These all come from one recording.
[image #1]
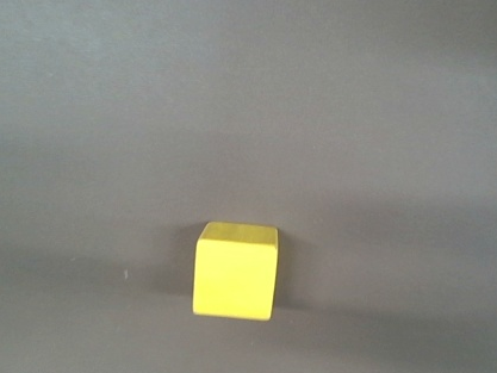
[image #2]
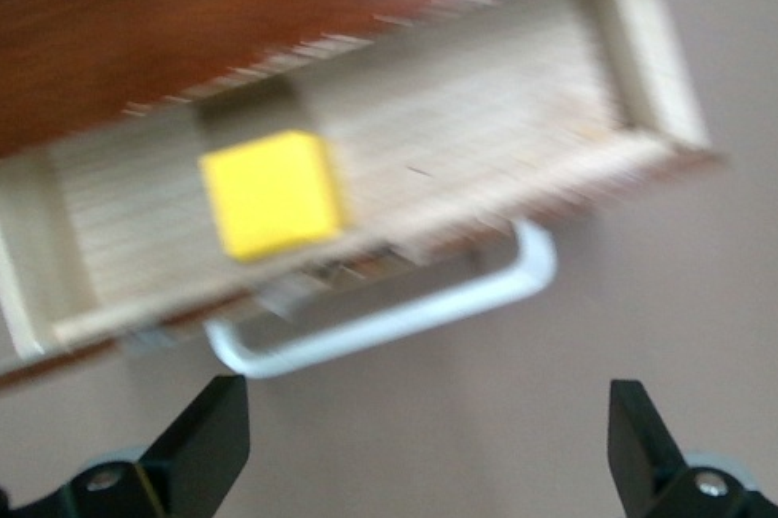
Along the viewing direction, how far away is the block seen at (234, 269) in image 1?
28.4 centimetres
